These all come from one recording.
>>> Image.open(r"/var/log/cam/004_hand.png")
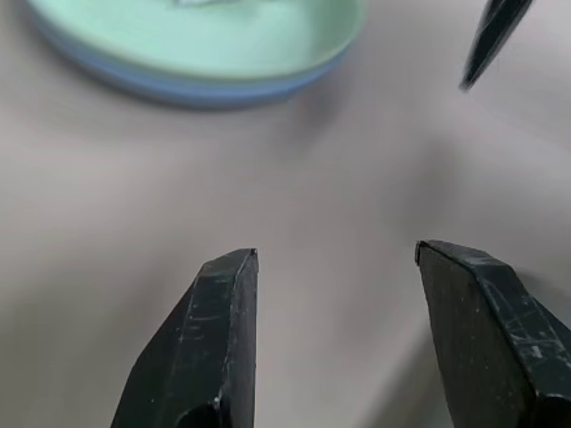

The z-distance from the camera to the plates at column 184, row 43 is 29 centimetres.
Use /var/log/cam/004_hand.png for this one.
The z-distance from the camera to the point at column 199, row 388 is 6 centimetres.
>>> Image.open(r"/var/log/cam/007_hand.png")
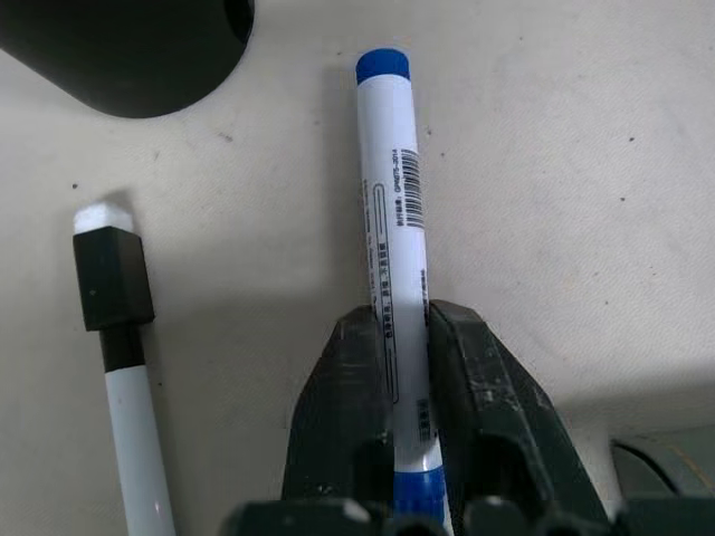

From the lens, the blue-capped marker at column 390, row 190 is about 10 centimetres away.
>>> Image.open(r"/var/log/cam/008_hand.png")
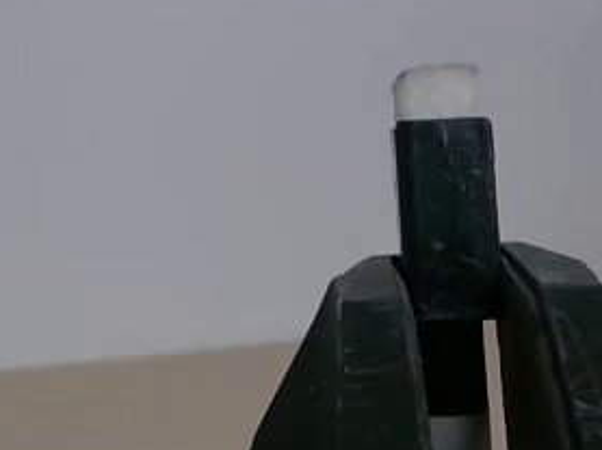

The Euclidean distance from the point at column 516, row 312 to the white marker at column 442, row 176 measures 2 centimetres.
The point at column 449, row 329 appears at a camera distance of 10 centimetres.
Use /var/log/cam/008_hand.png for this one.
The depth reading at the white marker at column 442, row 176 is 10 centimetres.
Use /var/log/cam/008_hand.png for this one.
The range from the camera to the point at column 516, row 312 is 9 centimetres.
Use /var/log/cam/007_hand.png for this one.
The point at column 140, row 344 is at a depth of 11 centimetres.
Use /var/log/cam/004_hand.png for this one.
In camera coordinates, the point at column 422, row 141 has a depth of 30 centimetres.
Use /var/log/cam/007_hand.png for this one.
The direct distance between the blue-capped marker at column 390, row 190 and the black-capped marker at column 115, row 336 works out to 8 centimetres.
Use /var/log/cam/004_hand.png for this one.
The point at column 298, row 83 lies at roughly 27 centimetres from the camera.
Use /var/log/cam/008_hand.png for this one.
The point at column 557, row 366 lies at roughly 7 centimetres from the camera.
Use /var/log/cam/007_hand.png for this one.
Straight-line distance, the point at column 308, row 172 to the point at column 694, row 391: 11 centimetres.
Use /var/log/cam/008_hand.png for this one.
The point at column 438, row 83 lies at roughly 10 centimetres from the camera.
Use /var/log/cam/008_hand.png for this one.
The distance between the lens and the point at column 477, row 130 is 10 centimetres.
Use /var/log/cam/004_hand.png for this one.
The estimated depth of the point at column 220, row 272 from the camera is 8 centimetres.
